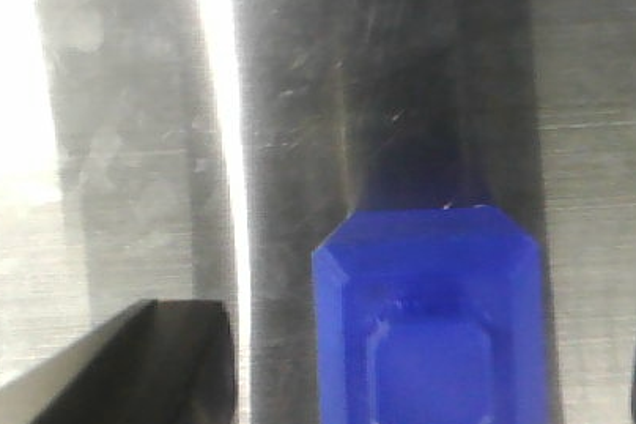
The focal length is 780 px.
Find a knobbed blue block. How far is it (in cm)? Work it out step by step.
Position in the image: (428, 295)
Opposite edges: (318, 341), (543, 330)
Size in the image = √((543 − 318)² + (341 − 330)²) = 225 px
Physical size ≈ 4.3 cm
Distance from the camera = focal length × physical size ÷ size in the image = 780 × 4.3 ÷ 225 = 14.9 cm
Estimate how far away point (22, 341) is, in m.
0.218
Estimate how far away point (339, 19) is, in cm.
21.4
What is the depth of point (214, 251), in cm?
21.7
